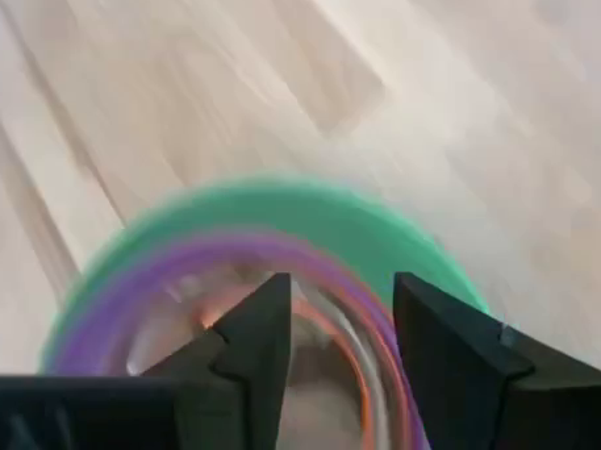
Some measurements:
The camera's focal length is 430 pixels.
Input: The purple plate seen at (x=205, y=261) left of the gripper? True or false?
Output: True
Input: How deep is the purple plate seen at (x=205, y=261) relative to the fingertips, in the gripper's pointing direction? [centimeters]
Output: ~11.4 cm
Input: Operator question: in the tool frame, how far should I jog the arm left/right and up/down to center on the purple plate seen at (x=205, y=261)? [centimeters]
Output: Left 6.1 cm; down 4.9 cm
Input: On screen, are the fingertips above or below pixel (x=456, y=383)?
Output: Above
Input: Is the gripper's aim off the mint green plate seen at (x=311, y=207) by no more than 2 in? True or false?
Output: True
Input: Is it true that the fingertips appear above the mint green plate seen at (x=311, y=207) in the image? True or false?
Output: False
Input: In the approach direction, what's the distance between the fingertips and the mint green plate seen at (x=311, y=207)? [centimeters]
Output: ~11.3 cm
